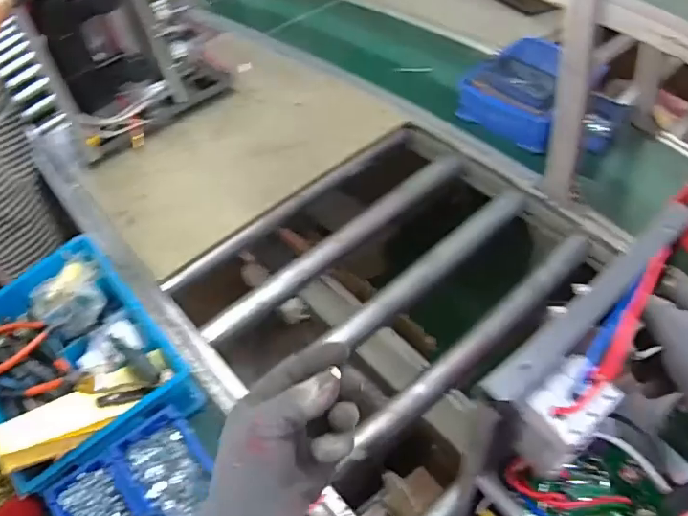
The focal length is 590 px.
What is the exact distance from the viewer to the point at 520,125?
1.105m

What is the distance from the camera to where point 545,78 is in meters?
1.083

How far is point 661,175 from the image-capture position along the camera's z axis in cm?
115.8

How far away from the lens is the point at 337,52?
4.707ft

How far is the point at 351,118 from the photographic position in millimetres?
1237

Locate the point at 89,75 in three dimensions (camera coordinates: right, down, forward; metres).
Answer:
(-0.550, -0.416, 1.176)

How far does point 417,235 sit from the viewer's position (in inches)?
80.55

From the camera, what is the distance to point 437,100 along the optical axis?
127.3 centimetres

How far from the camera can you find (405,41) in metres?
1.454

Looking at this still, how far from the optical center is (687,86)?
2.322m
